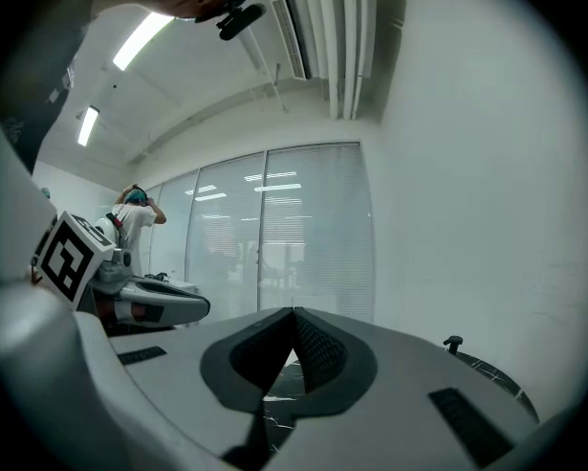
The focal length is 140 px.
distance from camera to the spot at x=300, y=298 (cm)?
About 103.2 cm.
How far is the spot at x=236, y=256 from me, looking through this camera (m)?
About 1.566 m.
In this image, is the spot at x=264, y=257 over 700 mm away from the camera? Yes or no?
Yes.
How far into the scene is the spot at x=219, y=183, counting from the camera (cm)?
About 178.8 cm.
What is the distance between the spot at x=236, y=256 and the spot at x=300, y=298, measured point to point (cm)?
About 91.2 cm.
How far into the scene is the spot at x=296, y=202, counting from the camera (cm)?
About 149.8 cm.
